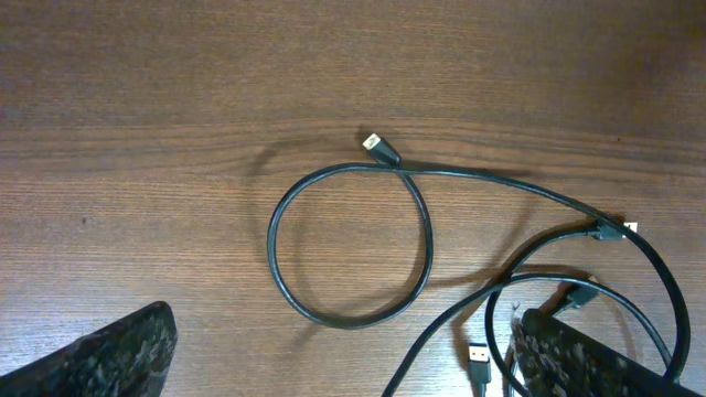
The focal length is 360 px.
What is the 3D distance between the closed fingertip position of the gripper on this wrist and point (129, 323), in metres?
0.05

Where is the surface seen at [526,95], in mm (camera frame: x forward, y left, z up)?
(275, -134, 80)

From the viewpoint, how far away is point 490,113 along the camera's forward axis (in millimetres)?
273

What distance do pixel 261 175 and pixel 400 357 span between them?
168mm

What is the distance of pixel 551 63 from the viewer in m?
0.28

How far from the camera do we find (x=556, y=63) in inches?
10.95

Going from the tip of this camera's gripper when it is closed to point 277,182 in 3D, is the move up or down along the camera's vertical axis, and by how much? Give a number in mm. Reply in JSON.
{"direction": "up", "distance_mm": 46}

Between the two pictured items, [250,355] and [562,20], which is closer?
[250,355]

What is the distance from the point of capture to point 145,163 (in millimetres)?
251

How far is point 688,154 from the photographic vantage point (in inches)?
11.24

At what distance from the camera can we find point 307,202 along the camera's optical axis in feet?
0.85

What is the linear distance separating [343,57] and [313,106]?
43 mm

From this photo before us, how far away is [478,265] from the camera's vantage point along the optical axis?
0.27 m

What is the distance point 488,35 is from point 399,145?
110mm

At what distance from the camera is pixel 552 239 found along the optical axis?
0.27 metres

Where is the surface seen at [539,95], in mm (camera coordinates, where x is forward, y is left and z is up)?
(276, -144, 81)

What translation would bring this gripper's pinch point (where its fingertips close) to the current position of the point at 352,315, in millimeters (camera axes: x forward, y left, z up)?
(166, 0, -52)

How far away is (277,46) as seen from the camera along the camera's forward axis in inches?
10.27

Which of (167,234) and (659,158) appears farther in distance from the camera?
(659,158)

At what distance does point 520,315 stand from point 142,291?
0.28m

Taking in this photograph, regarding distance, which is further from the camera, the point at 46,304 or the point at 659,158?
the point at 659,158

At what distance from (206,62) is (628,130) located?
12.91 inches

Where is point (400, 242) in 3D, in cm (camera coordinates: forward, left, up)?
(26.5, -3.5, -3.2)

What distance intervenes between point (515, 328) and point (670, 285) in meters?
0.12

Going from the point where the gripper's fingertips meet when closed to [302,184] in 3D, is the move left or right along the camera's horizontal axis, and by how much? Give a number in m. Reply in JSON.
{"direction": "left", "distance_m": 0.036}
